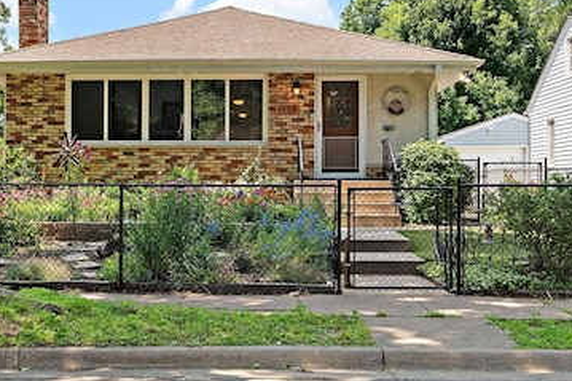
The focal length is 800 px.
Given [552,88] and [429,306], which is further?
[552,88]

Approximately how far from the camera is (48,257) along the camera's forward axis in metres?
10.4

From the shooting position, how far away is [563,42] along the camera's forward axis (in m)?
24.5

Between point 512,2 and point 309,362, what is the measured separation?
3119 centimetres

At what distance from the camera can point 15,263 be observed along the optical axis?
9.73 m

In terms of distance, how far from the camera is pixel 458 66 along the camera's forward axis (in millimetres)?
15994

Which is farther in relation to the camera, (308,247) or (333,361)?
(308,247)

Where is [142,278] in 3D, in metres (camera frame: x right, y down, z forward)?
(-1.66, 1.01, 9.22)

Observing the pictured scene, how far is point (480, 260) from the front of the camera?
1029 cm

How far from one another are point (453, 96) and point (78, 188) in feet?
81.3

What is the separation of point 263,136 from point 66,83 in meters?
4.26

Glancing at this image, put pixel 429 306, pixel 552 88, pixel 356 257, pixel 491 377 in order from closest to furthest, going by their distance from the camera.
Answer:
pixel 491 377
pixel 429 306
pixel 356 257
pixel 552 88

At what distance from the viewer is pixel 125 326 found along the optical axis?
7062mm

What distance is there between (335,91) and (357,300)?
8895 mm

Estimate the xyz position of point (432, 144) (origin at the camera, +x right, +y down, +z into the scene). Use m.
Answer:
(2.73, -0.87, 15.19)

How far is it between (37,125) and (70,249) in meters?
5.99

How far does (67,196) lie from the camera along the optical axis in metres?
12.7

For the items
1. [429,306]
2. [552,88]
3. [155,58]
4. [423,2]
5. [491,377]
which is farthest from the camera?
[423,2]

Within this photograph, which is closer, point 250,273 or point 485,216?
point 250,273

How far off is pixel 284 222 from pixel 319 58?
6.18m

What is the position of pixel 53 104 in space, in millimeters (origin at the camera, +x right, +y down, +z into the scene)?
(-4852, -1788, 16305)

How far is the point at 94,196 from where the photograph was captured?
13.1 meters

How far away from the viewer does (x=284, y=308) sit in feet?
27.0
